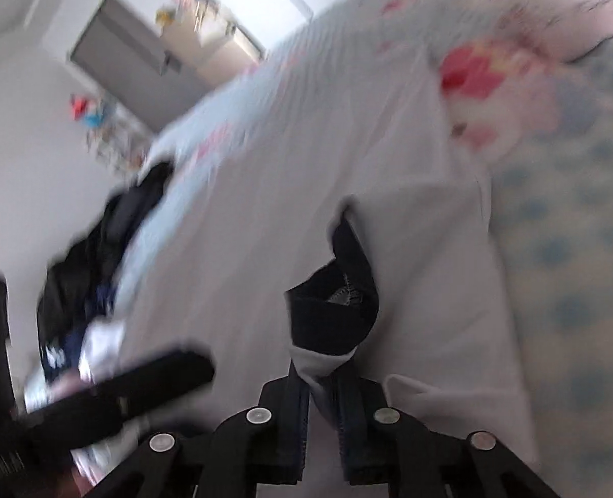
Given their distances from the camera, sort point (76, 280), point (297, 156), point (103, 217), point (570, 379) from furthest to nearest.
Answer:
point (103, 217) > point (76, 280) > point (297, 156) > point (570, 379)

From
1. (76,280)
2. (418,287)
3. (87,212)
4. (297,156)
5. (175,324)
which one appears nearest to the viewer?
(418,287)

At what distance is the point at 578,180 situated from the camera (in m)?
0.110

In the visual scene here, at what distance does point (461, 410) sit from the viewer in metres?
0.085

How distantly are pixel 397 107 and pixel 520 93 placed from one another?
11.5 cm

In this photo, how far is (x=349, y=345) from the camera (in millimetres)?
107

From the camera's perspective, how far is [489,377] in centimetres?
8.7

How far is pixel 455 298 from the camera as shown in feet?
0.363

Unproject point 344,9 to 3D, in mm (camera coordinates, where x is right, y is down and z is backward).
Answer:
(119, -829, -844)

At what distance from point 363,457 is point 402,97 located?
0.296 m

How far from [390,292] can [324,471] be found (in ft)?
0.269

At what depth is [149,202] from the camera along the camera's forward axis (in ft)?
2.218

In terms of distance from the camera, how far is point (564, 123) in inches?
5.25

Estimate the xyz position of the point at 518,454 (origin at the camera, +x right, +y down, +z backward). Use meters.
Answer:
(0.070, 0.066, -0.069)

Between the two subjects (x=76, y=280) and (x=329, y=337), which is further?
(x=76, y=280)

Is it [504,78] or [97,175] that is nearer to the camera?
[504,78]

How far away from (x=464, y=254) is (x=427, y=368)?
51 millimetres

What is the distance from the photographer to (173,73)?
7.340 feet

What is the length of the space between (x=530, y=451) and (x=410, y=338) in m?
0.064

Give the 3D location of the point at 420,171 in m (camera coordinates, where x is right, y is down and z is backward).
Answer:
(0.071, -0.050, -0.185)

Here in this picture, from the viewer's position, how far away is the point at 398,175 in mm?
196

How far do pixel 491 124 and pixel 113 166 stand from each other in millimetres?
2820

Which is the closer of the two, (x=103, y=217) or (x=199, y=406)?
(x=199, y=406)
